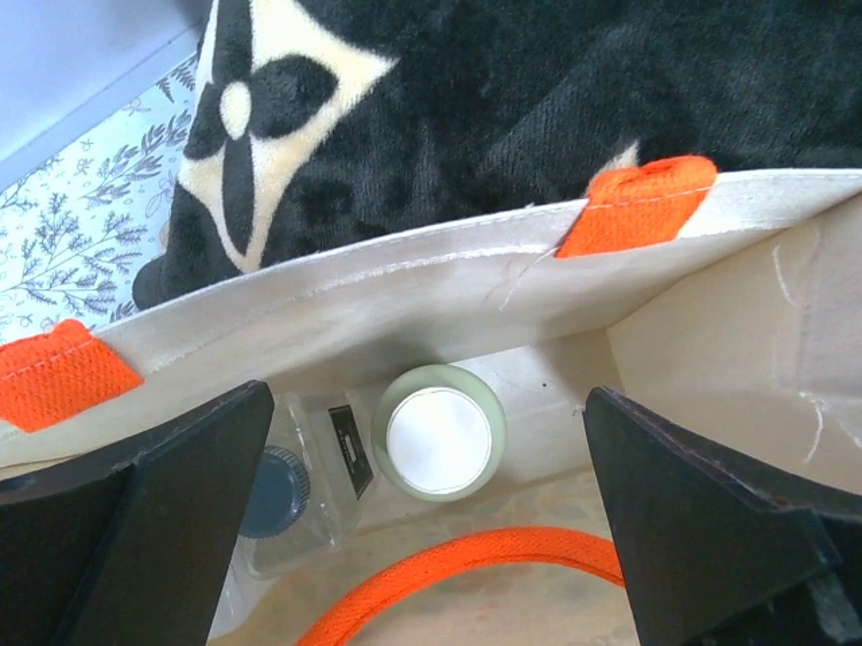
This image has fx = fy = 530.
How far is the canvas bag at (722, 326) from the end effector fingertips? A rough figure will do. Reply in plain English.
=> Around 169 millimeters to the canvas bag.
